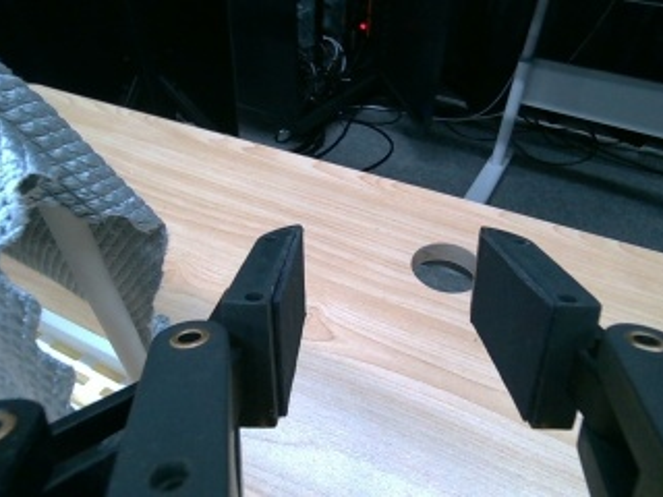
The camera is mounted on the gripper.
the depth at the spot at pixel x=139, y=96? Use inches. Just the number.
55.8

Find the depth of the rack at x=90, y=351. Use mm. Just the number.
238

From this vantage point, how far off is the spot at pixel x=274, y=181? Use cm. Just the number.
39.2

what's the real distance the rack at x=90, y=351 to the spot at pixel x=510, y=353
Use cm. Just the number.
22.3

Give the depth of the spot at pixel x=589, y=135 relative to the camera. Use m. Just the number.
1.677

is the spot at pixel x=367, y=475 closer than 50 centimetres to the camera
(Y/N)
Y.

